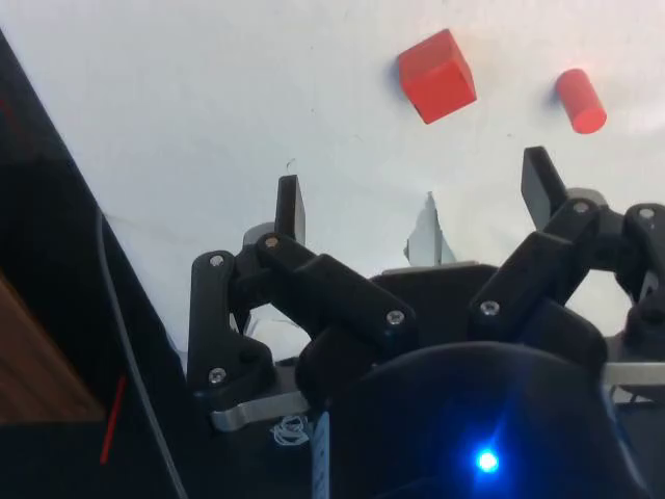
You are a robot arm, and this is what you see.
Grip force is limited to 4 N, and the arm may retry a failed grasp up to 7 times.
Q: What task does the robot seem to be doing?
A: Picking up small red blocks
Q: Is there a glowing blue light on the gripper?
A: Yes, a blue light is shining on the gripper's body.
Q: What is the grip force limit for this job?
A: 4 N
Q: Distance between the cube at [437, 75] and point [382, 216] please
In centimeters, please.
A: Somewhere around 22.4 cm.
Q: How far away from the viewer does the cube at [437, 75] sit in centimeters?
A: Approximately 52.5 cm.
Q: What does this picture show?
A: A black two-fingered robot gripper is held open over a white surface with a red cube and a red cylinder on it.
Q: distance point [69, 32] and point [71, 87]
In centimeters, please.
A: Looks like 5.8 cm.
